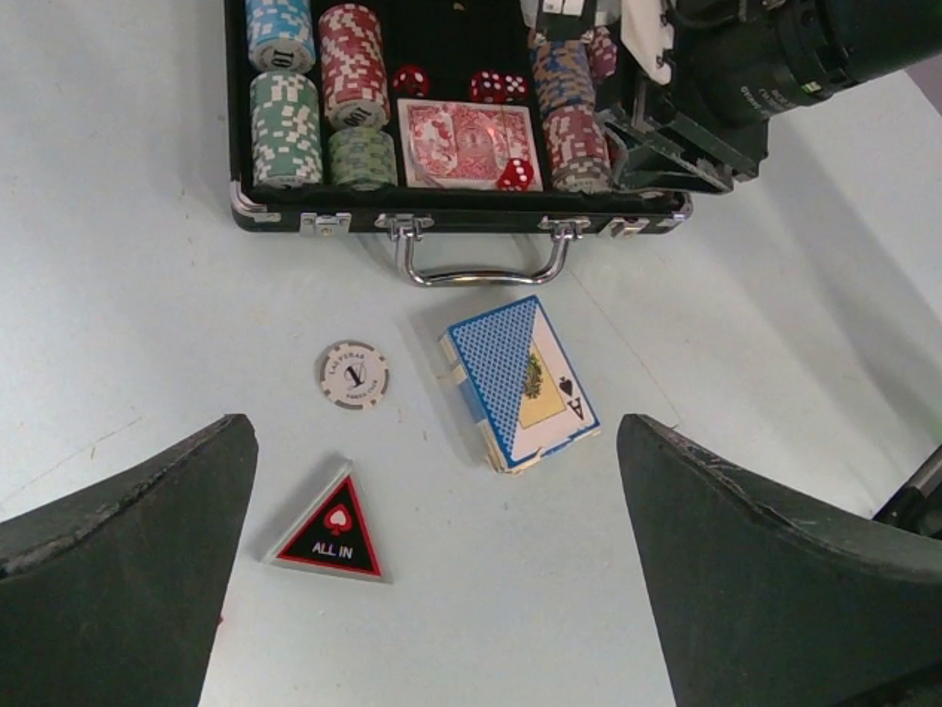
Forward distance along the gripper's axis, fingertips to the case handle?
211 mm
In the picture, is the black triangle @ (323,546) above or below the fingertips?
below
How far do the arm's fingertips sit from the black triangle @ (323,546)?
214 mm
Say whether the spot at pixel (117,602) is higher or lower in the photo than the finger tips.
lower
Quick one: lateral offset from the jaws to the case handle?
left 19 mm
